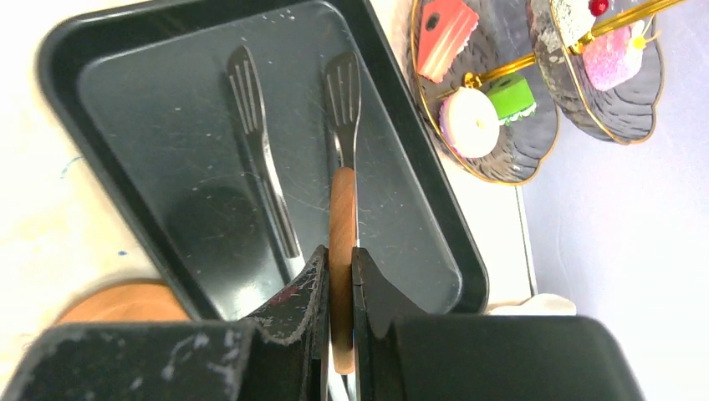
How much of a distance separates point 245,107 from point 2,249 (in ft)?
0.52

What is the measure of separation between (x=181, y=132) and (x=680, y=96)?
45.7 centimetres

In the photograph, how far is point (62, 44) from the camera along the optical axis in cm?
19.3

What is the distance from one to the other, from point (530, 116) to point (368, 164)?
218 millimetres

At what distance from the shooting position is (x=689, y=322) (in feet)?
1.24

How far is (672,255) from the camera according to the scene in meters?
0.38

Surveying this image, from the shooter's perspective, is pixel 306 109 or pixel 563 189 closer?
pixel 306 109

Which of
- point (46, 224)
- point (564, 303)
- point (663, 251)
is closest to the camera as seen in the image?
point (46, 224)

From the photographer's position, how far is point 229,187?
0.841ft

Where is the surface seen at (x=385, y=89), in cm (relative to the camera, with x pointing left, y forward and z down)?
(-2.8, 32.7, -10.2)

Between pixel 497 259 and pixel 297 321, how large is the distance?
0.38 m

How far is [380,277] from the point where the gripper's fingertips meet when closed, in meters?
0.04

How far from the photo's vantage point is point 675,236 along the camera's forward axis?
1.233 feet

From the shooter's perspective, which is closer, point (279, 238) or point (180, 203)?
point (180, 203)

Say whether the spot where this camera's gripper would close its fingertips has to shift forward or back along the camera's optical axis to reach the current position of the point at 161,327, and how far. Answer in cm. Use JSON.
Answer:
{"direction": "back", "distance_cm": 11.6}

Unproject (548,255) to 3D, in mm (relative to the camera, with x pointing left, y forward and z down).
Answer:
(-252, 469, 68)

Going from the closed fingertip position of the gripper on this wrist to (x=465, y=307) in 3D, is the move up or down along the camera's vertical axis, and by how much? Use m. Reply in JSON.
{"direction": "down", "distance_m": 0.084}

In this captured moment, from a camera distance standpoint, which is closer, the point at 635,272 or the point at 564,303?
the point at 635,272

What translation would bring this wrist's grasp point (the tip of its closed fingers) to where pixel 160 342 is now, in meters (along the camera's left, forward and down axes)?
(0.014, -0.117, -0.008)

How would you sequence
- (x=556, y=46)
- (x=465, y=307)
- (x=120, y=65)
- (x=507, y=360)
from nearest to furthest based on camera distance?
1. (x=507, y=360)
2. (x=120, y=65)
3. (x=556, y=46)
4. (x=465, y=307)

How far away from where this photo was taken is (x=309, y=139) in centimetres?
29.2

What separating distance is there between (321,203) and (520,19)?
31.8 cm

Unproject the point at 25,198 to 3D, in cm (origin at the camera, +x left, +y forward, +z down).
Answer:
(18.2, 19.7, -0.3)

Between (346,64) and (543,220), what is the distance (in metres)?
0.34

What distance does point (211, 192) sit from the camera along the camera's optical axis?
250 millimetres

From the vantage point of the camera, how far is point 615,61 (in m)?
0.30

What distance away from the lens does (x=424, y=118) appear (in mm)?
327
